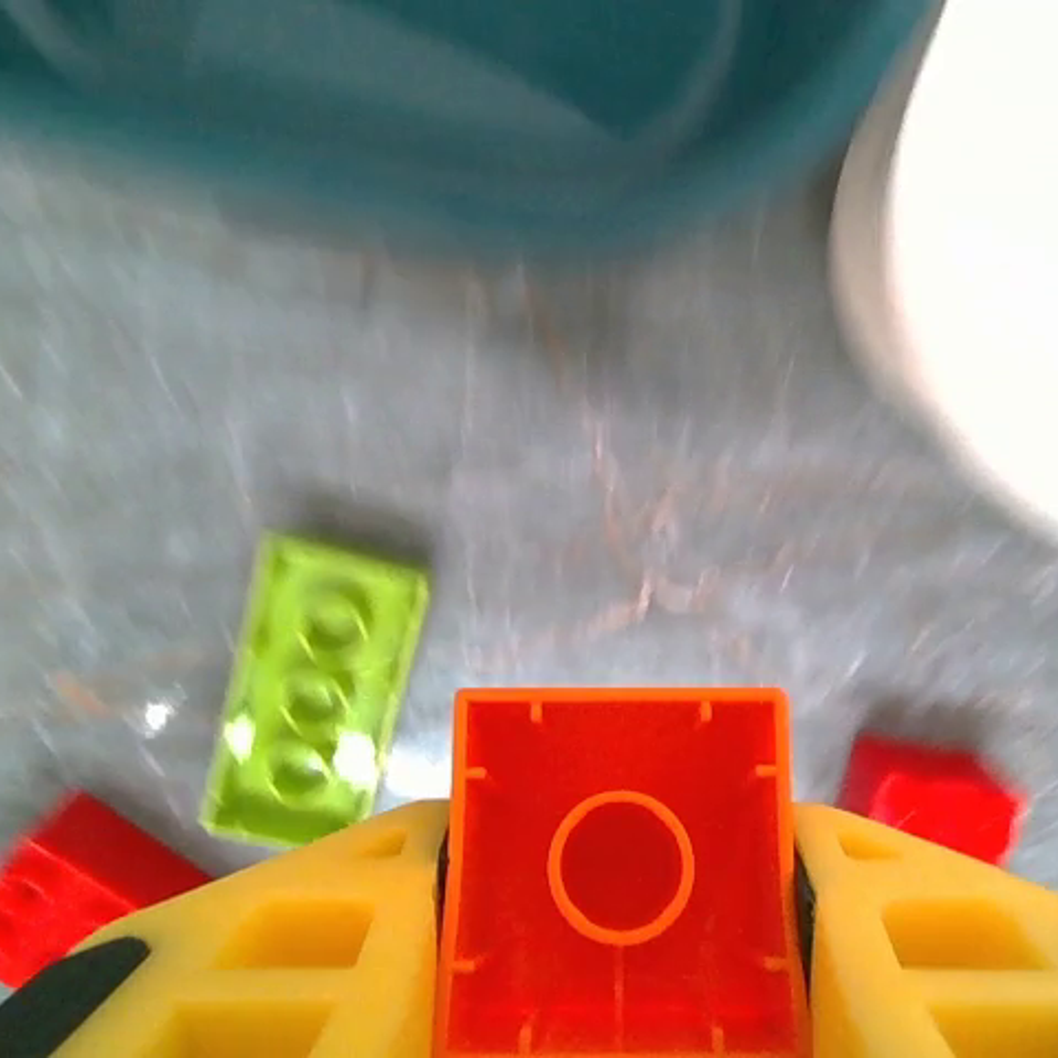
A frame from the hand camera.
From the lens, the shiny translucent teal plastic bin is about one hundred fifty-nine millimetres away.
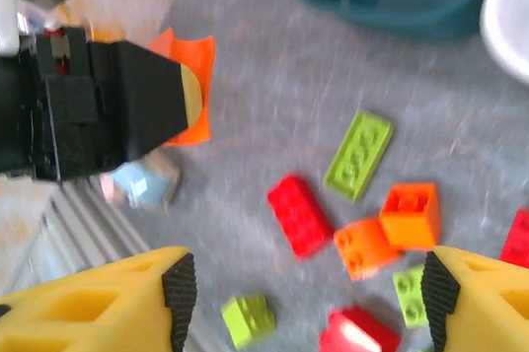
From the lens, the red oblong lego at (304,223) is about three hundred three millimetres away.
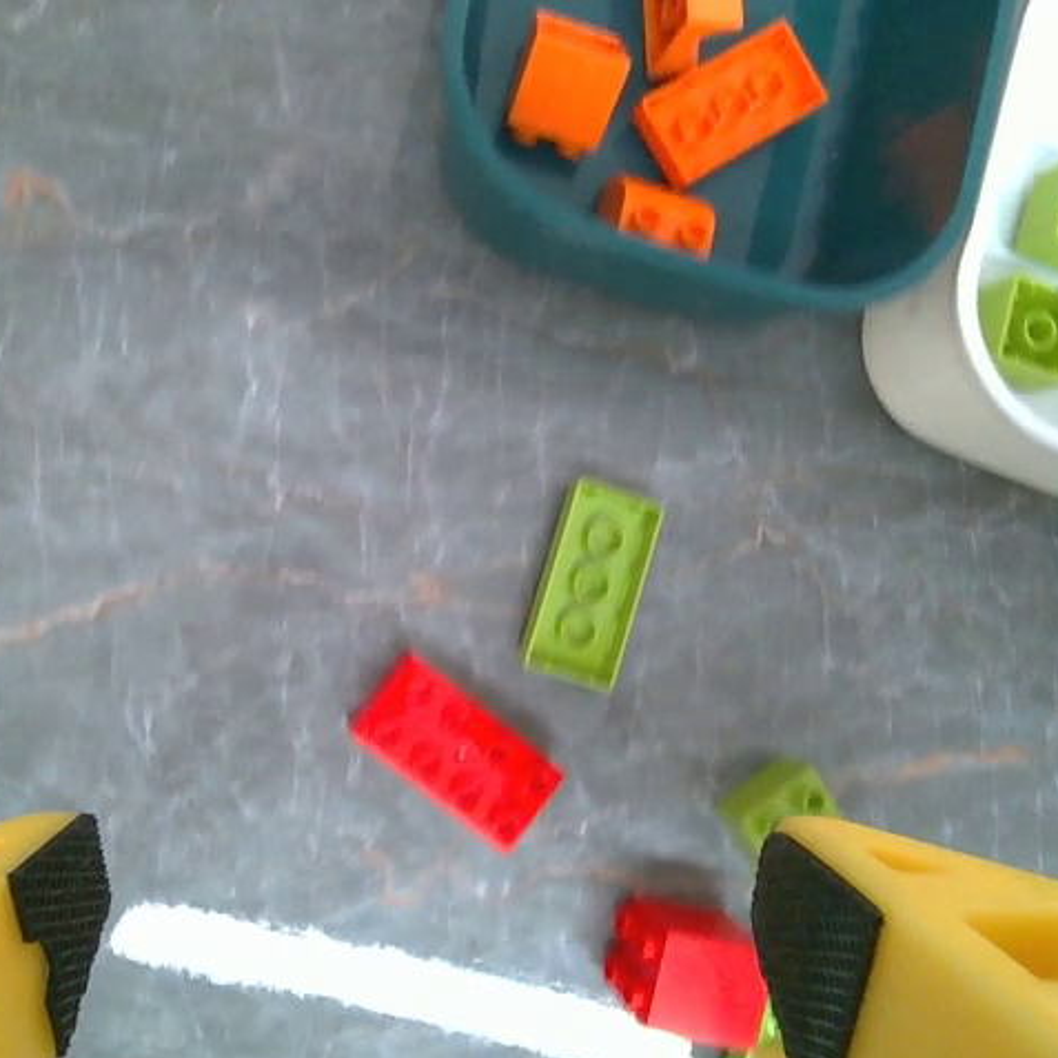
From the lens, the glossy orange brick at (748,94) is about three hundred one millimetres away.
